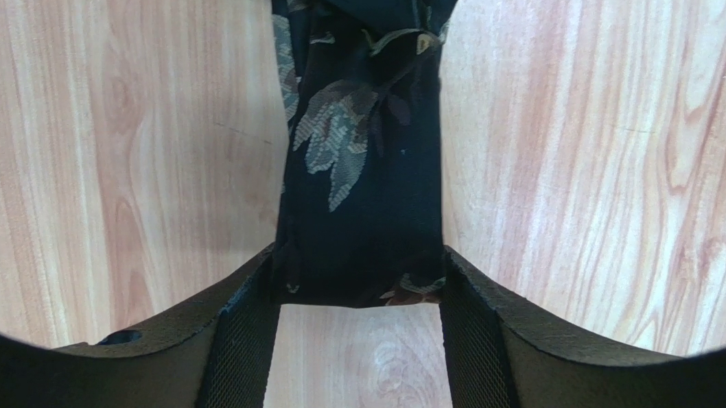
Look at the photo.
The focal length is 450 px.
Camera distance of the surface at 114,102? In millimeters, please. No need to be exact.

~149 millimetres

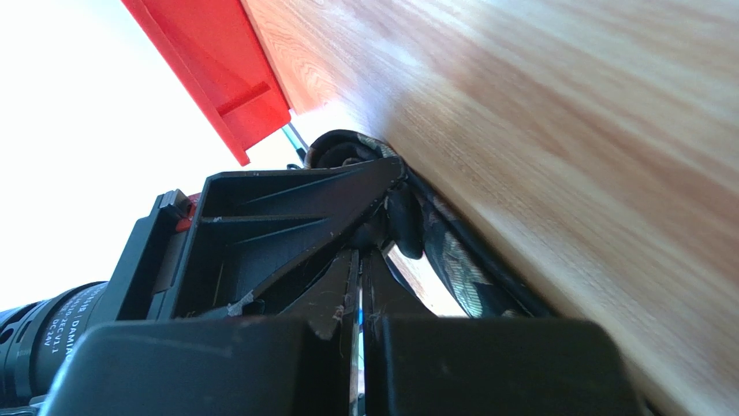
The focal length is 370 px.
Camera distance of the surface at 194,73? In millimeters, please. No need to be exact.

~320 millimetres

